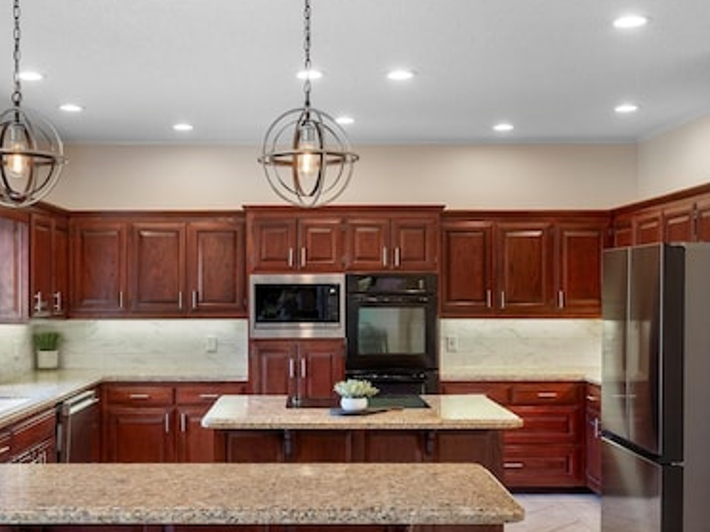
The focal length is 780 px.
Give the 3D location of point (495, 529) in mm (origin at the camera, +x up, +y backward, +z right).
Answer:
(-1425, -4176, 755)

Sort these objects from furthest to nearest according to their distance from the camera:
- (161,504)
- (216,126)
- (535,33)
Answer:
(216,126)
(535,33)
(161,504)

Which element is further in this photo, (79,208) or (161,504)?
(79,208)

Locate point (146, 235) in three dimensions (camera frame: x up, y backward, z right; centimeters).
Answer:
(25, -623, -170)

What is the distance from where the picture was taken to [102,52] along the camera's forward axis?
4078 millimetres

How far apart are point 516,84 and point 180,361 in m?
3.52

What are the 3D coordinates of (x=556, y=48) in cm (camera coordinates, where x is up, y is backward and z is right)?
(113, -416, 104)

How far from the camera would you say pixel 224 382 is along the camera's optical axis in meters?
5.98

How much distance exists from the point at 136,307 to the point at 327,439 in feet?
9.19

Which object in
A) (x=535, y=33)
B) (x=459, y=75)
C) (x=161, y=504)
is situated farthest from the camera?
(x=459, y=75)

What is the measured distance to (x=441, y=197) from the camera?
6580 millimetres

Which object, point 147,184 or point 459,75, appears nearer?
point 459,75

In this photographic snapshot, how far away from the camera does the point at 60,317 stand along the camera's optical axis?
5960 mm

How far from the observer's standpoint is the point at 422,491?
235 cm

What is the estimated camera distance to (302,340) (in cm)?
593

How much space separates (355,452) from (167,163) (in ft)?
11.4

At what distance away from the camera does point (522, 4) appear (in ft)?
11.6

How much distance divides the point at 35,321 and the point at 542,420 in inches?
153

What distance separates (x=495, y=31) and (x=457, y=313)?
2866 mm

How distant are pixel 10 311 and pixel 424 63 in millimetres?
3259

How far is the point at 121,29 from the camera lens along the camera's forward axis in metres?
3.73

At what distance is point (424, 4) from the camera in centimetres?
350
